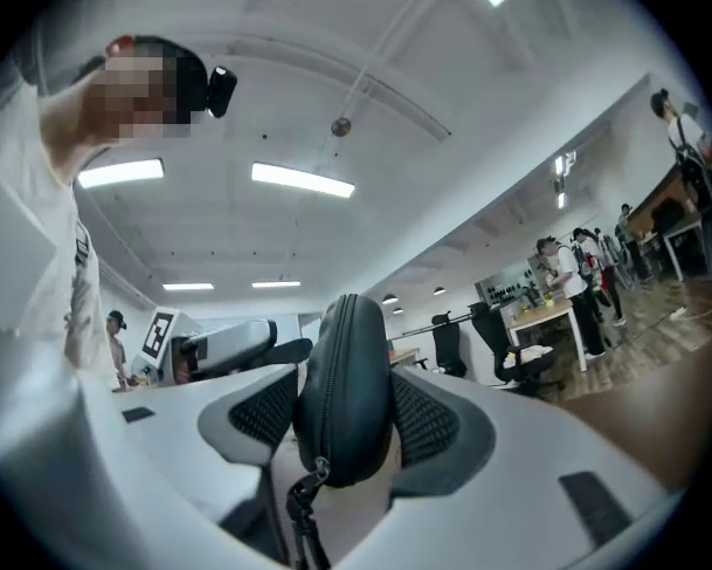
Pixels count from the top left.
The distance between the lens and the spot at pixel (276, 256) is 4.4 metres.
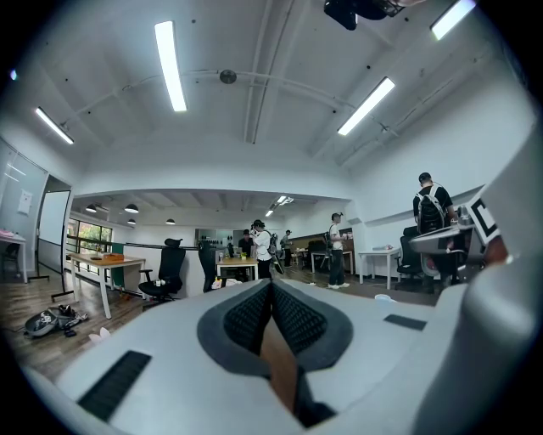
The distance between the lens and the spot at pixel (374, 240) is 2.7 metres.
